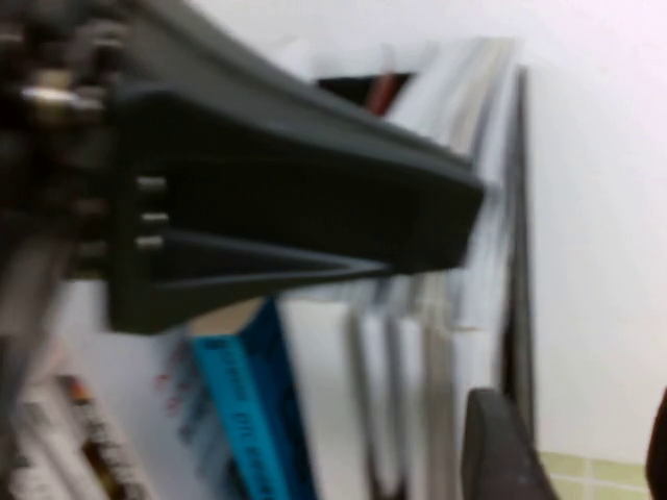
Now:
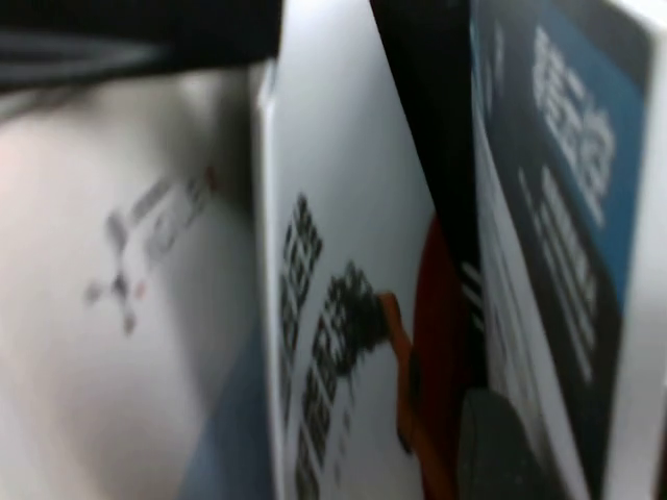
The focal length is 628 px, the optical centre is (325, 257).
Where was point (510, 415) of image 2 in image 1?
on the gripper
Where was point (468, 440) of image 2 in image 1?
on the gripper
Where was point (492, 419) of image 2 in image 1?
on the gripper
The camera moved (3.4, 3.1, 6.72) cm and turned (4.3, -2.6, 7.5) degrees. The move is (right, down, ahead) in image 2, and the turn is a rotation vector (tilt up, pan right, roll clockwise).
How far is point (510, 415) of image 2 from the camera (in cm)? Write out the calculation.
Same point in image 1: it moves with the camera, so can't triangulate
Depth by eye ≈ 10.1 cm
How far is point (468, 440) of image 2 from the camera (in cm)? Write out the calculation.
Same point in image 1: it moves with the camera, so can't triangulate
Depth by eye ≈ 9.7 cm
